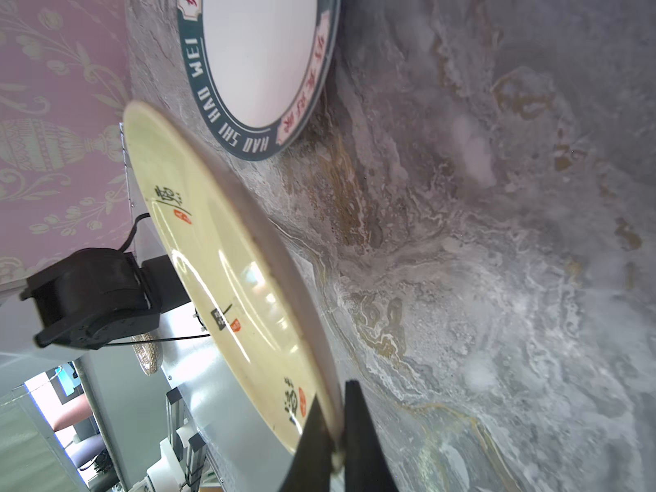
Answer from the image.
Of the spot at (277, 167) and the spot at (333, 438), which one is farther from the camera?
The spot at (277, 167)
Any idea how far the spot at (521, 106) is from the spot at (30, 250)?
29 inches
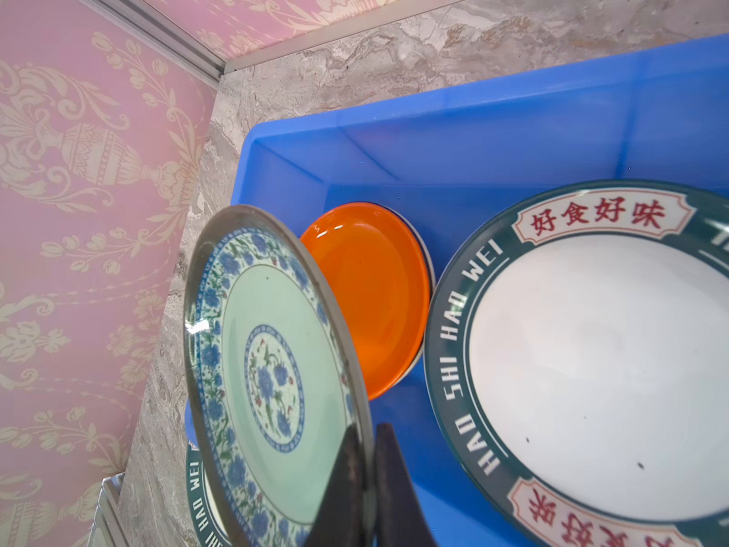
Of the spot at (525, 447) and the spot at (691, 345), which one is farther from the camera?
The spot at (525, 447)
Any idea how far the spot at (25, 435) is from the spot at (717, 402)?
30 inches
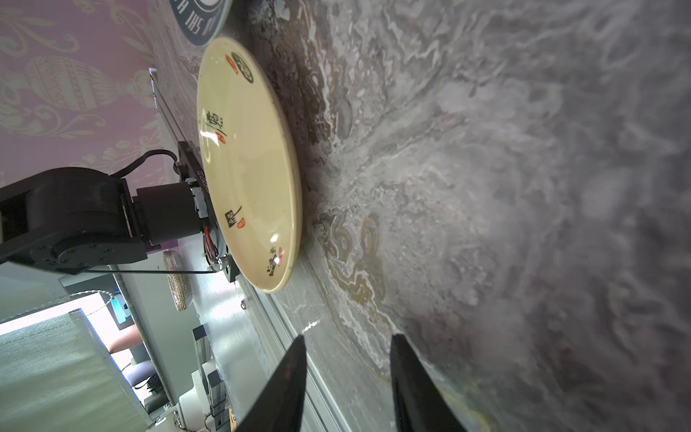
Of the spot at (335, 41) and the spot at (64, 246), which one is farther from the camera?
The spot at (64, 246)
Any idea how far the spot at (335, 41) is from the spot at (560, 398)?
5 inches
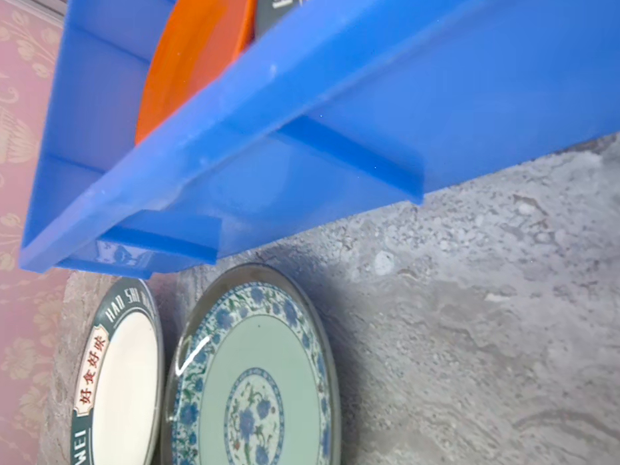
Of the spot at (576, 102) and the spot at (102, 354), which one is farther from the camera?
The spot at (102, 354)
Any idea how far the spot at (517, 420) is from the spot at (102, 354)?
15 inches
